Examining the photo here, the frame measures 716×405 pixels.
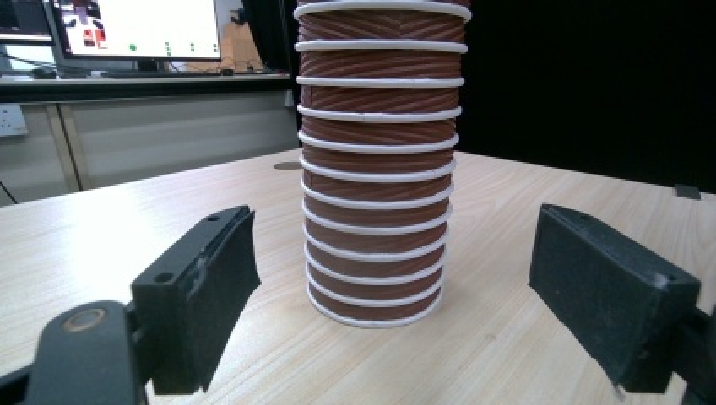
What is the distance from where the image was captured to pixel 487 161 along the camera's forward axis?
57.2 cm

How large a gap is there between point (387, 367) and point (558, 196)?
332 millimetres

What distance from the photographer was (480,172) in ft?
1.67

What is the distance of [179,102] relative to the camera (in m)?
1.39

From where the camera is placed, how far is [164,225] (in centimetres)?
33.3

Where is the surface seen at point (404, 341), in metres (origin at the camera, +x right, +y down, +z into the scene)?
(0.024, 0.073, 0.193)

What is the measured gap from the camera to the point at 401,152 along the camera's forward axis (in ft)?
0.55

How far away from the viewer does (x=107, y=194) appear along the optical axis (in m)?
0.41

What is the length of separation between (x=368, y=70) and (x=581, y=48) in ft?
1.96

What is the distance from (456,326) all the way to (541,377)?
0.05m

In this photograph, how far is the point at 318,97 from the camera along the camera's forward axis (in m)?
0.17

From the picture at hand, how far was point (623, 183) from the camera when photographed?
47.4 cm

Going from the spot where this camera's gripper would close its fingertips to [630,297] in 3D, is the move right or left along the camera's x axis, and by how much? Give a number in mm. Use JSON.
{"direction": "right", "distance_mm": 41}

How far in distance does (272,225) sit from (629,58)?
0.59 metres

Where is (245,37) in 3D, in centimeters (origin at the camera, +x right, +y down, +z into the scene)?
(-57.5, -84.3, 186.2)

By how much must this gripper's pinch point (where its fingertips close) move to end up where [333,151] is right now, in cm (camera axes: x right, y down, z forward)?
(-2.2, -3.2, 6.3)

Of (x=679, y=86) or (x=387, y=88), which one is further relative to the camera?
(x=679, y=86)

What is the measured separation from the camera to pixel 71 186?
3.977 ft

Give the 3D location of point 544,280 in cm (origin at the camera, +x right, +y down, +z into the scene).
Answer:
(4.8, 2.0, 9.5)

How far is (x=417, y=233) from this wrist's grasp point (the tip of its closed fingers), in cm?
8.1

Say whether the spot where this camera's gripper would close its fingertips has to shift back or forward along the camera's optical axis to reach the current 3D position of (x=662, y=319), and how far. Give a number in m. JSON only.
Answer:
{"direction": "back", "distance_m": 0.050}

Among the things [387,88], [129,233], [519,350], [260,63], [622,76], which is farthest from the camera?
[260,63]

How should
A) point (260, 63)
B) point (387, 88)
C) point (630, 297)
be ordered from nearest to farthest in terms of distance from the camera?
point (630, 297), point (387, 88), point (260, 63)

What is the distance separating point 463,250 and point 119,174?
1.39m

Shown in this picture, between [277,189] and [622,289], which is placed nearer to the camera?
[622,289]

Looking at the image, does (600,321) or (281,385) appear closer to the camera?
(600,321)

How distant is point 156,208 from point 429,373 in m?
0.32
